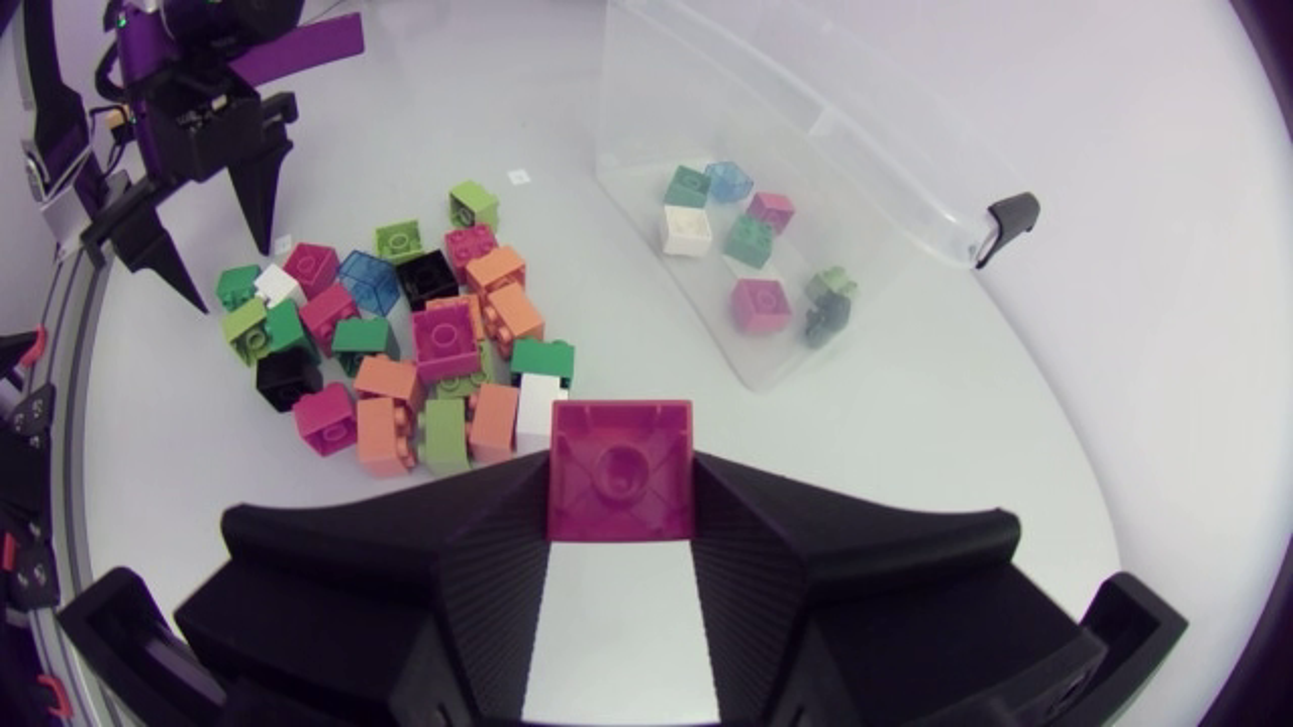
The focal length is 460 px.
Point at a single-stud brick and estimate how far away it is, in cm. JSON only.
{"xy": [366, 273], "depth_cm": 23.5}
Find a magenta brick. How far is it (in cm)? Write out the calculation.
Location: (621, 441)
Edge pixels: (621, 402), (621, 540)
Span in pixels = 540 - 402 = 138 px
Physical span ≈ 3.0 cm
Distance = focal length · physical span / span in pixels = 460 · 3.0 / 138 = 10.0 cm
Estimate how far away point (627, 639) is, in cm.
18.9
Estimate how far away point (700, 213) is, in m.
0.259
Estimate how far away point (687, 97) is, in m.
0.220
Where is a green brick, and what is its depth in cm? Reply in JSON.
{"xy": [235, 285], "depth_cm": 20.8}
